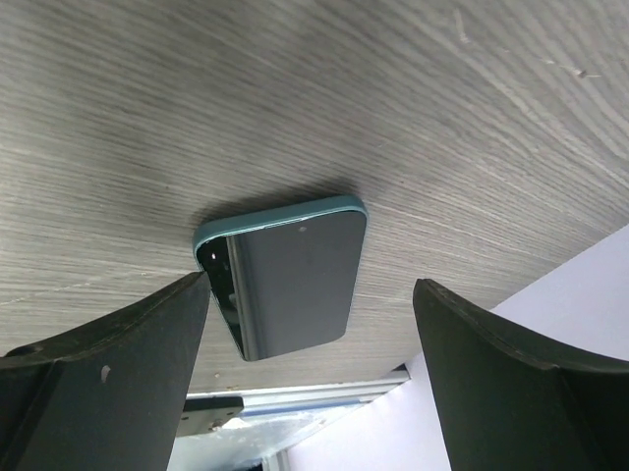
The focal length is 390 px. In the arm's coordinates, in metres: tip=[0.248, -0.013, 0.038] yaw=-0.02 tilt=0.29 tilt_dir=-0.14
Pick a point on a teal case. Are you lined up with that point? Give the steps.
Teal case: pixel (285, 276)
Spot straight below the gripper: (296, 244)
Error right in the image ≈ -0.006 m
Error up in the image ≈ -0.023 m
Image right, in the arm's axes = (cos(yaw), sin(yaw)) = (cos(-0.02), sin(-0.02)) = (1.000, -0.020)
Image up, in the arm's axes = (-sin(yaw), cos(yaw)) = (0.020, 1.000)
Move = error right · image right + error up · image up = -0.006 · (1.000, -0.020) + (-0.023) · (0.020, 1.000) = (-0.006, -0.023) m
Goal = tip + move = (0.248, -0.013) + (-0.006, -0.023) = (0.242, -0.036) m
Distance to move = √((-0.006)² + (-0.023)²) = 0.024 m
Lined up (within 0.02 m)? 0.024 ≥ 0.02, so no
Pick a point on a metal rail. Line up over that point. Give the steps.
Metal rail: pixel (295, 401)
Spot straight below the gripper: (296, 244)
Error right in the image ≈ -0.007 m
Error up in the image ≈ -0.286 m
Image right, in the arm's axes = (cos(yaw), sin(yaw)) = (cos(-0.02), sin(-0.02)) = (1.000, -0.020)
Image up, in the arm's axes = (-sin(yaw), cos(yaw)) = (0.020, 1.000)
Move = error right · image right + error up · image up = -0.007 · (1.000, -0.020) + (-0.286) · (0.020, 1.000) = (-0.013, -0.286) m
Goal = tip + move = (0.248, -0.013) + (-0.013, -0.286) = (0.235, -0.299) m
Distance to move = √((-0.013)² + (-0.286)²) = 0.286 m
Lined up before moving (within 0.02 m)? 0.286 ≥ 0.02, so no
